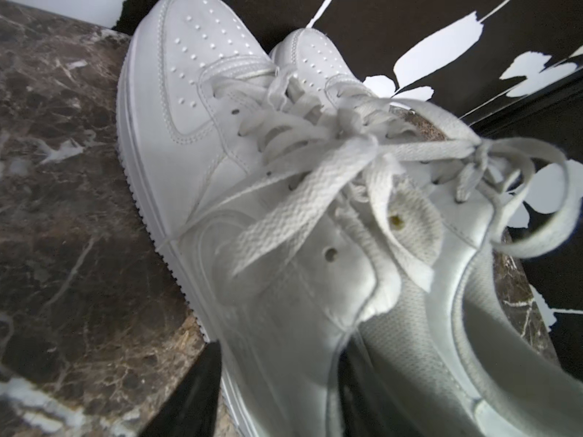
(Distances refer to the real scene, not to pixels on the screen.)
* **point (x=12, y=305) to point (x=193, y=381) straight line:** 101 millimeters
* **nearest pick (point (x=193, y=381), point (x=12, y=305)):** point (x=193, y=381)
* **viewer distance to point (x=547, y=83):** 430 millimeters
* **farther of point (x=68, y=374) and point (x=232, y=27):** point (x=232, y=27)
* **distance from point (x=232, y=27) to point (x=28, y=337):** 188 millimeters
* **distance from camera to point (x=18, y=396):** 98 millimeters
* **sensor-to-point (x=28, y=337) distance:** 103 millimeters
